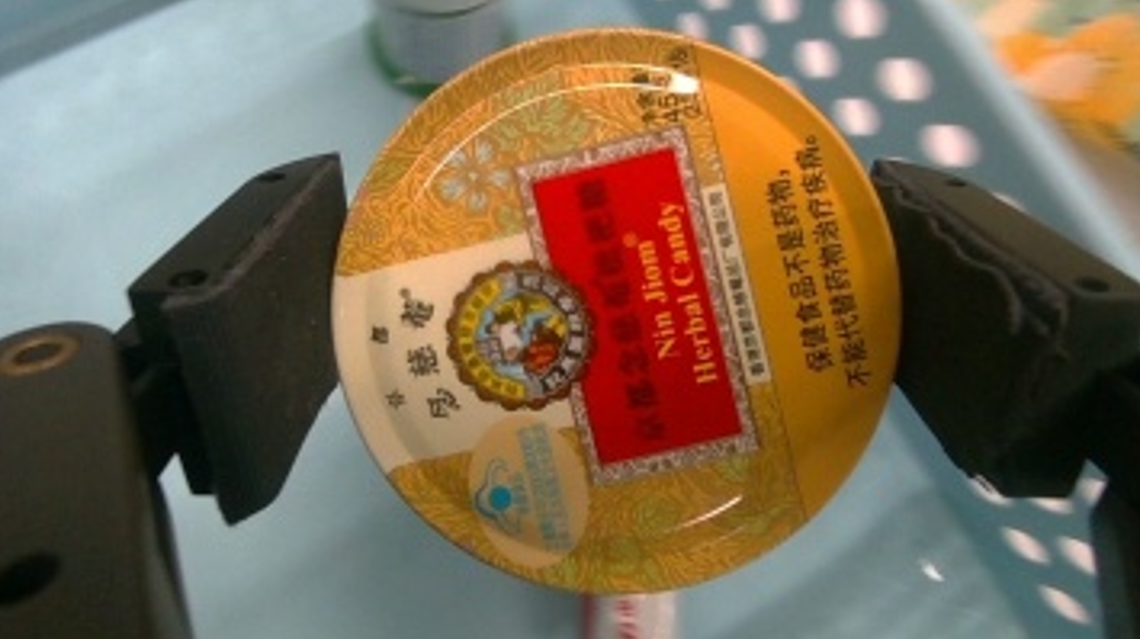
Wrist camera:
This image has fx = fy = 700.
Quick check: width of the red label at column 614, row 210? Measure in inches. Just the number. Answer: 0.5
